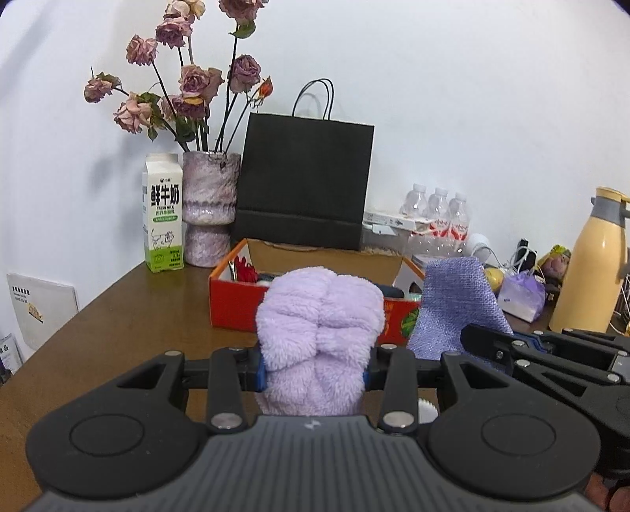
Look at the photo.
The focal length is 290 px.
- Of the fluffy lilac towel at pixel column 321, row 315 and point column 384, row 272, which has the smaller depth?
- The closer one is the fluffy lilac towel at pixel column 321, row 315.
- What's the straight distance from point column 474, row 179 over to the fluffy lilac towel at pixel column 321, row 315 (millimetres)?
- Around 745 mm, point to point.
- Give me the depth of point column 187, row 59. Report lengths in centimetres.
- Its depth is about 54.0 cm.
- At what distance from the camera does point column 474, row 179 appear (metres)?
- I'd say 0.677 m.
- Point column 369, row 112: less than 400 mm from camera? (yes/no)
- no
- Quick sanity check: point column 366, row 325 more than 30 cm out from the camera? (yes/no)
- no
